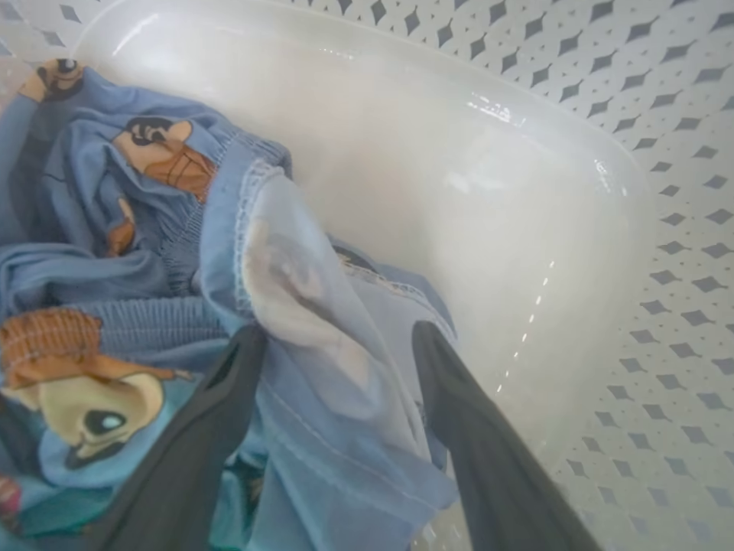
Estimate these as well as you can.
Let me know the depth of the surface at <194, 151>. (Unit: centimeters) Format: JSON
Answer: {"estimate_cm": 13.3}
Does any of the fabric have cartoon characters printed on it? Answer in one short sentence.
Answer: Yes, some of the fabric has cartoon characters on it.
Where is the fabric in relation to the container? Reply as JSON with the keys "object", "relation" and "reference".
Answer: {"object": "fabric", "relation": "in", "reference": "container"}
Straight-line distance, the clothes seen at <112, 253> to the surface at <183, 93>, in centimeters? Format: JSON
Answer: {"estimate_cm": 6.6}
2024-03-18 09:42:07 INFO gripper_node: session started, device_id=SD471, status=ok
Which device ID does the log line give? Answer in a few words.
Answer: The device ID is SD471.
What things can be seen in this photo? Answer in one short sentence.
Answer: A white basket with patterned holes, some blue printed clothes, and two dark gripper fingers are in view.
